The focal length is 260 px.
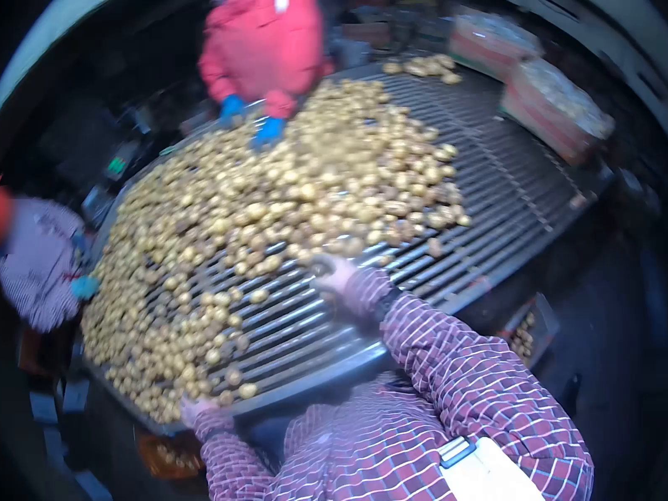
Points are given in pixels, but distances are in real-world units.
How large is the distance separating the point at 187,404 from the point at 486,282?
770 millimetres

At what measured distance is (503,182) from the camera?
687 millimetres

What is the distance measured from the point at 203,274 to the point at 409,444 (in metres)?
0.682

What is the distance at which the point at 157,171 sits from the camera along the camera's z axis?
80.2 centimetres

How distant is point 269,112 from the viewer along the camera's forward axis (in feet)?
2.730

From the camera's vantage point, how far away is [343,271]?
19.24 inches

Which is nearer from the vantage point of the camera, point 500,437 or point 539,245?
point 500,437

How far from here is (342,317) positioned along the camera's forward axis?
0.579 meters

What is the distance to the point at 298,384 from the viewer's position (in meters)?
0.499

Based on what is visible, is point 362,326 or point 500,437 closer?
point 500,437

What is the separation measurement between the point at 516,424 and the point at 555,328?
1.023 meters

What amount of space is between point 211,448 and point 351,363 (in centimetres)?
34.7

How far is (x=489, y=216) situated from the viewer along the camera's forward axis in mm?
633

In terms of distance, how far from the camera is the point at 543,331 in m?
0.753

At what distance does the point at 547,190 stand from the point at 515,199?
210mm

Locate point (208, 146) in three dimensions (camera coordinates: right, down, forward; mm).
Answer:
(-475, -392, 832)

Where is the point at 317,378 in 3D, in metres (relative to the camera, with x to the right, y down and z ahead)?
(-0.038, 0.269, 0.498)

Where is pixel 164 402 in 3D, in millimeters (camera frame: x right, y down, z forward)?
(-472, 405, 495)

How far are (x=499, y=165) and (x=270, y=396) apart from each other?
3.163ft

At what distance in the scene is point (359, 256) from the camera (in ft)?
2.007
